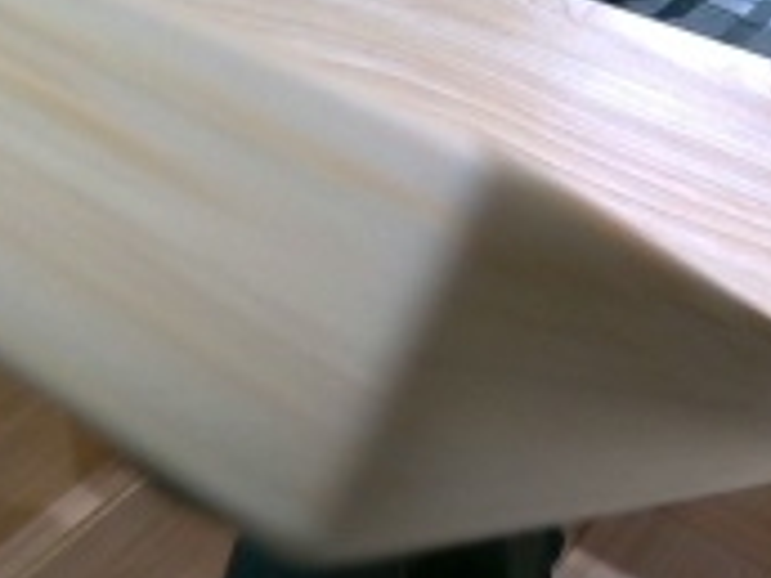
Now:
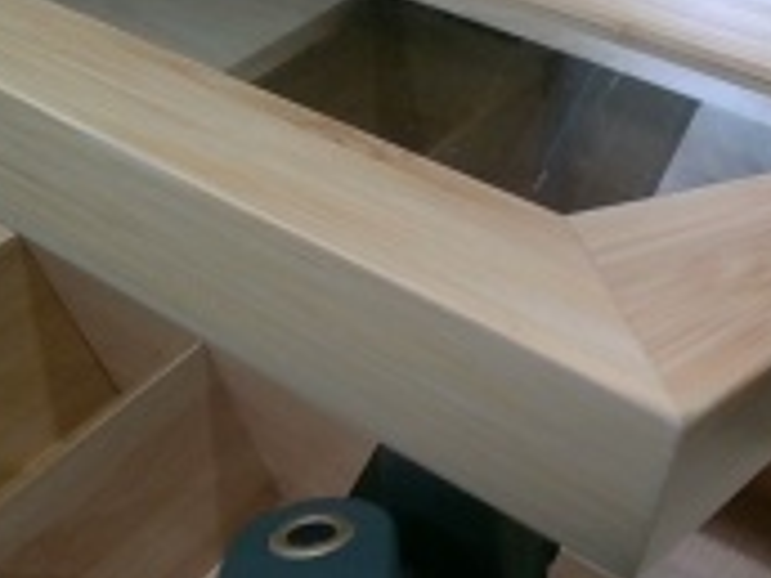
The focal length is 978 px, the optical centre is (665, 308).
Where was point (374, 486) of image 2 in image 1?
on the gripper
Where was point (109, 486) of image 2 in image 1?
out of view
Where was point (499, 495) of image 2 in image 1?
on the gripper
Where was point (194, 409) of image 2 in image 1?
out of view
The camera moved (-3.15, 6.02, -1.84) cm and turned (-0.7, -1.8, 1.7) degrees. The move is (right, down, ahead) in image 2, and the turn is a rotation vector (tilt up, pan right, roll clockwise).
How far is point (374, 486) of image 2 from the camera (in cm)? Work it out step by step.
In image 1: it moves with the camera, so can't triangulate
Depth ≈ 7.2 cm
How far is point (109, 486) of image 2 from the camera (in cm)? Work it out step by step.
In image 1: out of view, so can't triangulate
Depth ≈ 21.2 cm
